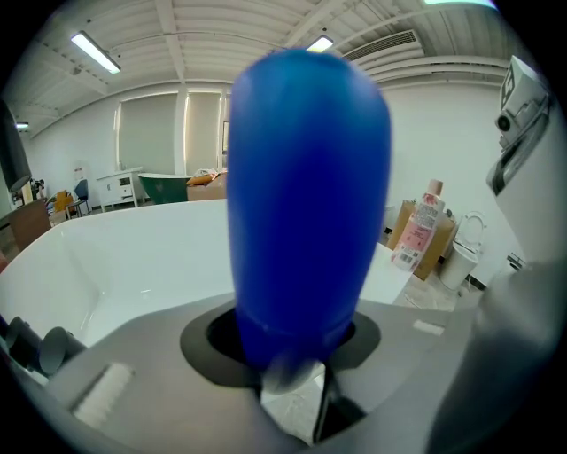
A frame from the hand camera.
I'm trying to tell which is farther from the camera, the point at (176, 146) or the point at (196, 153).
(A) the point at (196, 153)
(B) the point at (176, 146)
A
What distance separates the point at (223, 192) from the camera?
(A) 1.8 meters
(B) 1.1 meters
(C) 5.4 meters
(D) 3.2 meters
A
Give me the depth of the point at (197, 152).
(A) 1.3 meters
(B) 2.7 meters
B
Less than 1 meter between the lens and the point at (403, 184)?
(A) No
(B) Yes
A
Tell me which of the point at (221, 107) and the point at (198, 181) is more distant from the lens.
(A) the point at (198, 181)
(B) the point at (221, 107)
B
Measure the point at (403, 184) to the point at (221, 107), straight line.
(A) 6.3 meters
(B) 4.2 meters
B
need distance the point at (176, 146) to the point at (197, 152)
(A) 1.0 meters
(B) 0.5 meters
B
